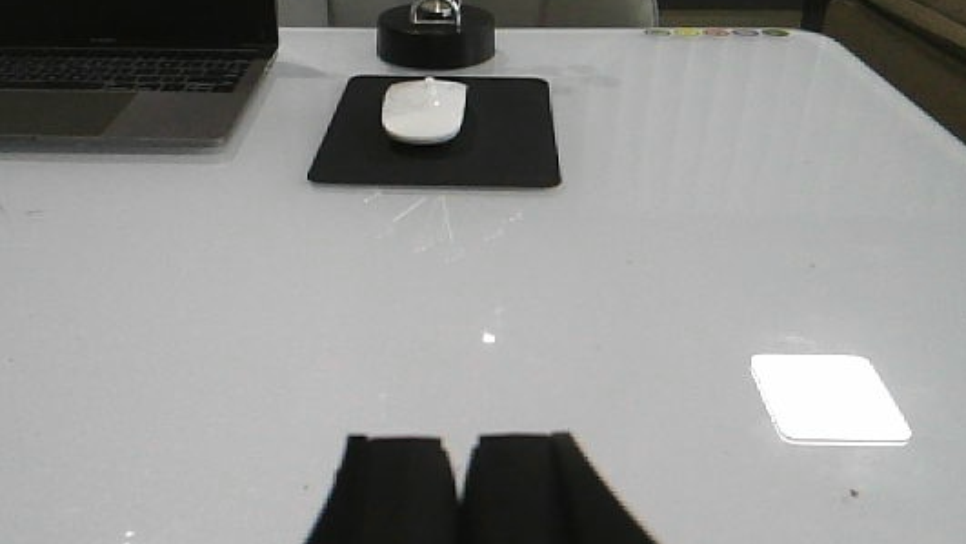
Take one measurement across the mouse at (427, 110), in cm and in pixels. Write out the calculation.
Real size: about 5.8 cm
Opposite edges: (382, 104), (463, 116)
Apparent size = sqrt((463 - 382)^2 + (116 - 104)^2) = 82 px
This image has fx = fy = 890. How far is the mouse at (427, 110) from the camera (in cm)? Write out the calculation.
Depth = focal length * real size / apparent size = 890 * 5.8 / 82 = 63.0 cm
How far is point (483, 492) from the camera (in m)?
0.102
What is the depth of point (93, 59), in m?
0.753
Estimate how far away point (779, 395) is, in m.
0.392
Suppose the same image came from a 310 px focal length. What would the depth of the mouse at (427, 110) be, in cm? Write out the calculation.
Depth = focal length * real size / apparent size = 310 * 5.8 / 82 = 21.9 cm
